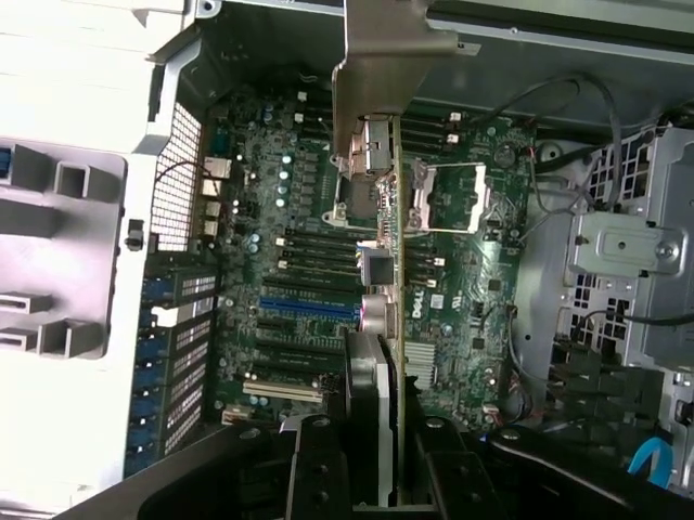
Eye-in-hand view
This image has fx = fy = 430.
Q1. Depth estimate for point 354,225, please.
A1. The camera is 41.0 cm from point 354,225.

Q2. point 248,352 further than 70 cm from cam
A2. no

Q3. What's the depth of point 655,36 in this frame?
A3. Approximately 26.9 cm.

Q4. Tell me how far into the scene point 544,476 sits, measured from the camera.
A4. I'd estimate 8.9 cm.

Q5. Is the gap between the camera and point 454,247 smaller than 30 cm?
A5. no

